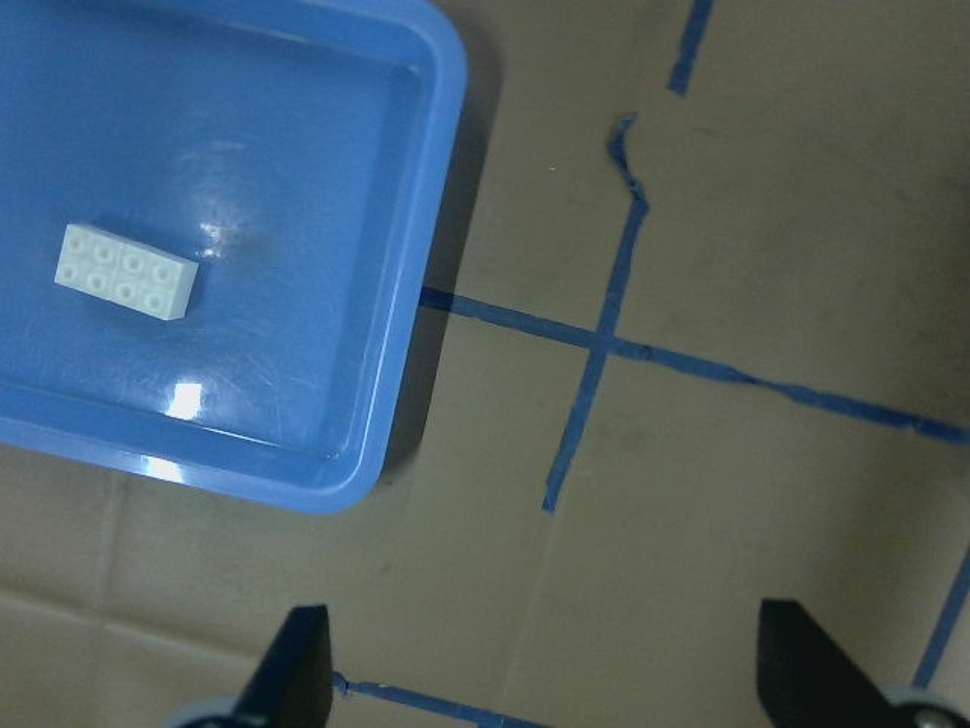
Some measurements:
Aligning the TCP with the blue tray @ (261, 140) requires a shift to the left.
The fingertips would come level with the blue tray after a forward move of 23.2 cm.
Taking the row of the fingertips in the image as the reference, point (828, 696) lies below it.
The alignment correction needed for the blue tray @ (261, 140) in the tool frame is 13.3 cm left and 15.2 cm up.
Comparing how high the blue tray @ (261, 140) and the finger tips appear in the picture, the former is higher.
